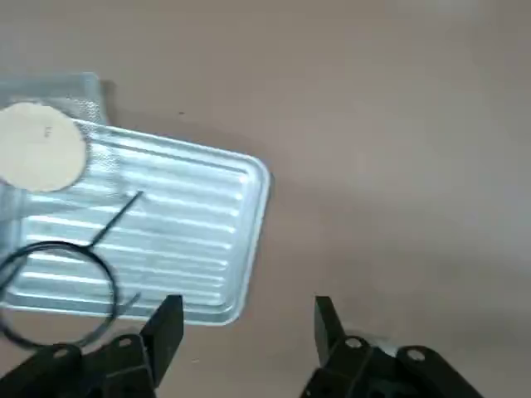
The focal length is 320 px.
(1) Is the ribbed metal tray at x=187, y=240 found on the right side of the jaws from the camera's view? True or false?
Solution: false
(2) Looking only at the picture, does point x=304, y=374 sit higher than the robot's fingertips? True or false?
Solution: false
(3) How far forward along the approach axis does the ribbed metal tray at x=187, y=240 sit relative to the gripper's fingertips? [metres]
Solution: 0.199
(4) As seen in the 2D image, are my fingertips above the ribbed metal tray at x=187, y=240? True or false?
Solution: false
